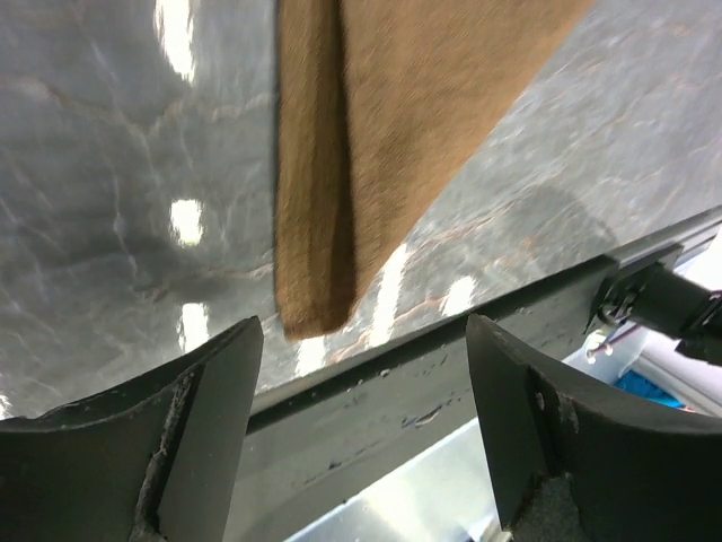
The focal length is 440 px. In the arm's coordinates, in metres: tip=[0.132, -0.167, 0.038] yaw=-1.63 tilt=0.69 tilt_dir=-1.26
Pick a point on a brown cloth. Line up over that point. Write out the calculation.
Brown cloth: pixel (397, 87)
Spot straight below the gripper: (312, 281)
Offset right in the picture ≈ 0.036 m
Offset up in the picture ≈ 0.065 m
Picture right, in the arm's axes = (cos(yaw), sin(yaw)) = (cos(-1.63), sin(-1.63)) = (-0.059, -0.998)
Picture up, in the arm's axes = (-sin(yaw), cos(yaw)) = (0.998, -0.059)
Move = offset right × picture right + offset up × picture up = 0.036 × (-0.059, -0.998) + 0.065 × (0.998, -0.059) = (0.063, -0.040) m
Target = tip + move = (0.132, -0.167) + (0.063, -0.040) = (0.195, -0.207) m
Distance to move = √(0.063² + (-0.040)²) = 0.075 m
Already lined up (within 0.02 m)? 0.075 ≥ 0.02, so no
